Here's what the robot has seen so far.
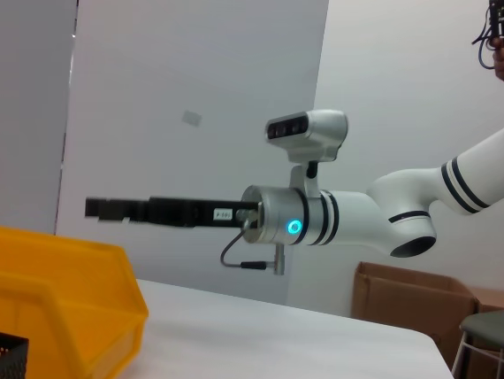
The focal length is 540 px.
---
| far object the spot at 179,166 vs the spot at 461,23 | spot at 461,23 |
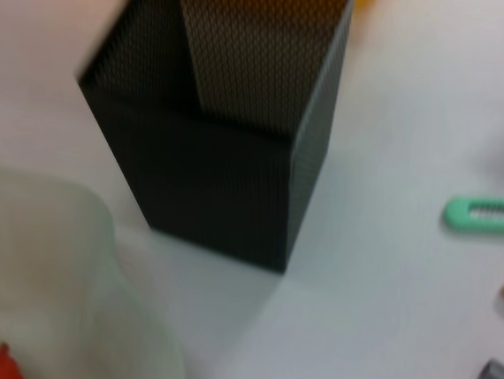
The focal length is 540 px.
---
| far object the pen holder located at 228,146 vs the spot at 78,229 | spot at 78,229 |
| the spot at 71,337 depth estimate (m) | 0.233 |
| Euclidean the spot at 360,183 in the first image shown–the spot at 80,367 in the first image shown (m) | 2.431 |
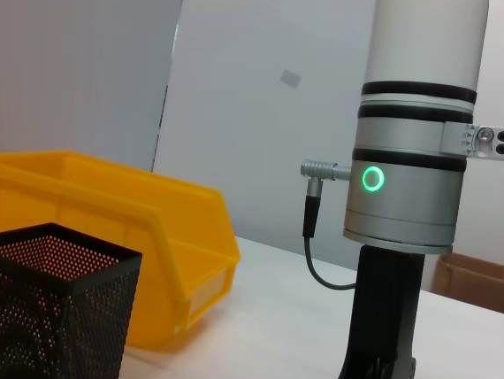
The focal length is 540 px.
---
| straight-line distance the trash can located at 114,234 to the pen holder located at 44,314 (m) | 0.154 |
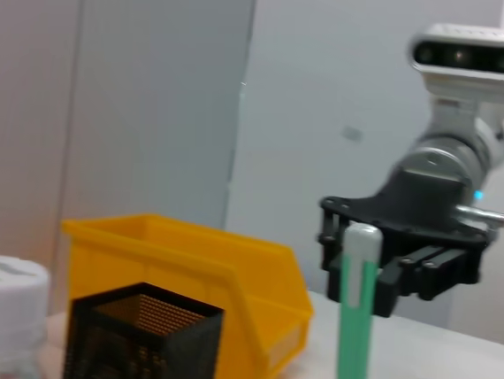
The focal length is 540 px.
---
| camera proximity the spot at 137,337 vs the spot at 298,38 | spot at 137,337 |
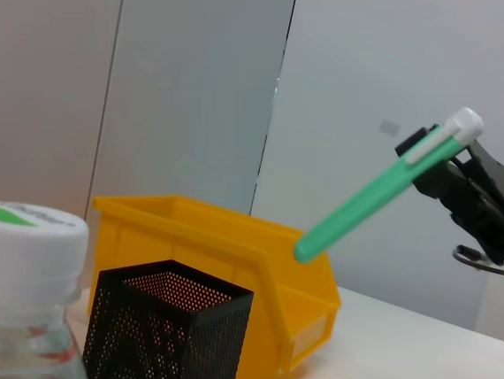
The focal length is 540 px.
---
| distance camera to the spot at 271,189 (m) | 0.962 |
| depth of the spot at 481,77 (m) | 0.870 |
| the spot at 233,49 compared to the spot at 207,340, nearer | spot at 207,340 |
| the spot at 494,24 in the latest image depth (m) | 0.860 |
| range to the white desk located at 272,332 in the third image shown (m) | 0.537 |
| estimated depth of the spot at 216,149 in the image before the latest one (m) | 0.906 |
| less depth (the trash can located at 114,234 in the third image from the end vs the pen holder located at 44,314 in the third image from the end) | pen holder |
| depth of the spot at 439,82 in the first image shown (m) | 2.685 |
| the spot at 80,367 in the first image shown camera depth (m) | 0.392 |
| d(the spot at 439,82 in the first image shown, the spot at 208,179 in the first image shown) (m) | 2.091 |
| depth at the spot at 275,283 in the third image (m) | 0.680 |
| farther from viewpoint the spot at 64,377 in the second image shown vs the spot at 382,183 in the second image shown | spot at 382,183 in the second image shown |
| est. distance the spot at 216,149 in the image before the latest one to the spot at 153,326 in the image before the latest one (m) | 0.549 |
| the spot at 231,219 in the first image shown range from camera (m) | 0.566 |
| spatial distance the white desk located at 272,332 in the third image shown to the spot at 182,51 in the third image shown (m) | 0.543 |
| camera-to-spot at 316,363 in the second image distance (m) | 0.237 |
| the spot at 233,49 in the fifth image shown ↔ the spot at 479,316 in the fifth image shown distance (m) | 0.585 |
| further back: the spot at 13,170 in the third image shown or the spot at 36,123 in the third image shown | spot at 36,123 in the third image shown |
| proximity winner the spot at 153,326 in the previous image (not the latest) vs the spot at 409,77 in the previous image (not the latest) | spot at 153,326 in the previous image (not the latest) |
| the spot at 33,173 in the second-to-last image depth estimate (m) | 0.542 |
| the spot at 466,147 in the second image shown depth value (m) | 0.285 |
